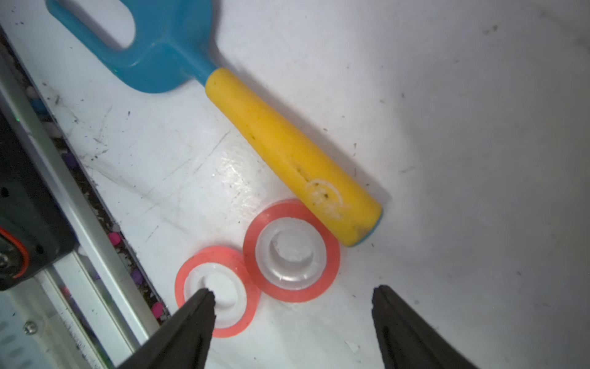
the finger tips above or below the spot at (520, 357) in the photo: above
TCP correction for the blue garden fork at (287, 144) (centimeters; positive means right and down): (-0.3, -6.0)
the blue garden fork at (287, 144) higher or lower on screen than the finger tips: higher
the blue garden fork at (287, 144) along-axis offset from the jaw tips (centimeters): 2.7
